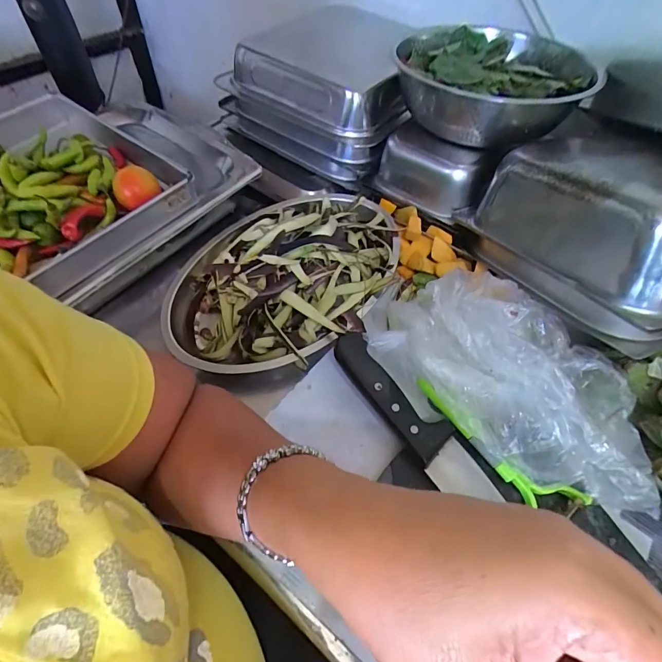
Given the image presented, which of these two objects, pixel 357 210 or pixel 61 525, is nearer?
pixel 61 525

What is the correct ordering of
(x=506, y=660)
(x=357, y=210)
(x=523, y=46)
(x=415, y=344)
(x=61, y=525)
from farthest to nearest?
(x=523, y=46) > (x=357, y=210) > (x=415, y=344) > (x=61, y=525) > (x=506, y=660)

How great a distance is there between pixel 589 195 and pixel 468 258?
169 mm

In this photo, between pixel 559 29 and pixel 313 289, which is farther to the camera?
pixel 559 29

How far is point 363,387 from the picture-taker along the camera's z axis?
373 millimetres

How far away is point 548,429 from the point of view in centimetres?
31.5

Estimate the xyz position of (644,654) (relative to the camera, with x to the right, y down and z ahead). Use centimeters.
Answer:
(8.5, 8.8, 10.6)

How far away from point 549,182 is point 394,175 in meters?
0.212

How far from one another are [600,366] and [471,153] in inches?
11.97

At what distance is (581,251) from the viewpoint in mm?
515

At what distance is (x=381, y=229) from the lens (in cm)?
48.0

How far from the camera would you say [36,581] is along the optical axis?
0.131m

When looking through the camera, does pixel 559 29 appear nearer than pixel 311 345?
No

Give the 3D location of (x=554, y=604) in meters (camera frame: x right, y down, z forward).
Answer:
(0.062, 0.076, 0.109)

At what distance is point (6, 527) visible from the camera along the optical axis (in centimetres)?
12.8

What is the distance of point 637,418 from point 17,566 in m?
0.463

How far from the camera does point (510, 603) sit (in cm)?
11.2

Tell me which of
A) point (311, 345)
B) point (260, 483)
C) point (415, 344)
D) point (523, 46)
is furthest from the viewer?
point (523, 46)

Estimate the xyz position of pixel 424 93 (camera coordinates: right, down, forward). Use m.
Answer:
(0.117, -0.297, 0.489)

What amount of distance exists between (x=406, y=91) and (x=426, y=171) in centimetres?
10.9

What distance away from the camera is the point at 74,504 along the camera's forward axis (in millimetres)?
147

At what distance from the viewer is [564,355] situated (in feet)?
1.229
